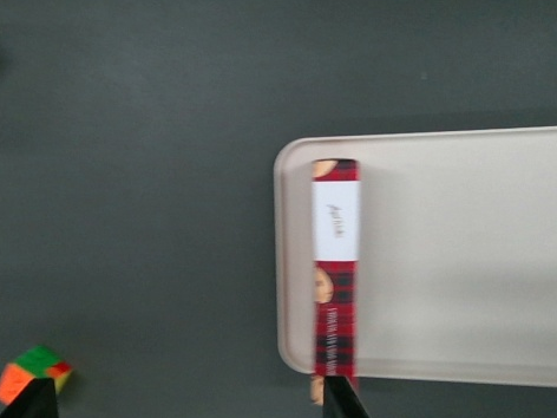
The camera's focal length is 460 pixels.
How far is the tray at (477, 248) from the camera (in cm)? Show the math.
True size ≈ 25.6 cm
Opposite edges: (434, 132), (434, 380)
Size in the image = 380 − 132 = 248 px
Distance from the camera = focal length × true size ÷ size in the image = 460 × 25.6 ÷ 248 = 47.5 cm
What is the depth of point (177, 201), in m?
0.505
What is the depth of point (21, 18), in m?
0.506
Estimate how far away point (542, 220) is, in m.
0.434
